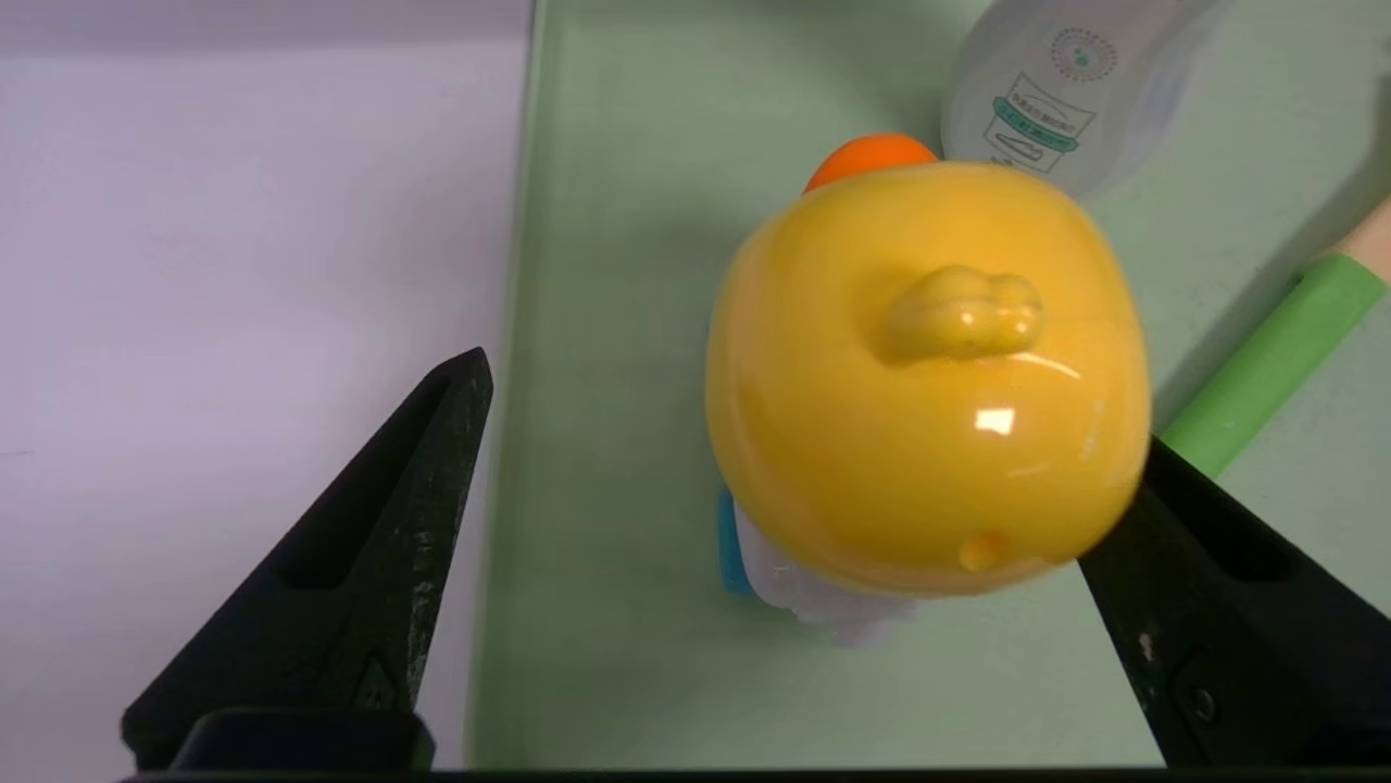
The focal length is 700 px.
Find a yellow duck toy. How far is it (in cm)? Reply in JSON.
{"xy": [924, 381], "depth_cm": 6.1}
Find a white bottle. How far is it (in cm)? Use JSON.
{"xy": [1069, 86], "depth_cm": 13.1}
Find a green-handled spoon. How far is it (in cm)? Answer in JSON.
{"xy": [1272, 376], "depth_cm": 15.9}
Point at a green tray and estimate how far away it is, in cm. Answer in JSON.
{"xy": [610, 218], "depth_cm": 19.3}
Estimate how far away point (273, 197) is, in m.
0.21
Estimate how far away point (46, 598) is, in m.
0.19
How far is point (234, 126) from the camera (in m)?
0.21
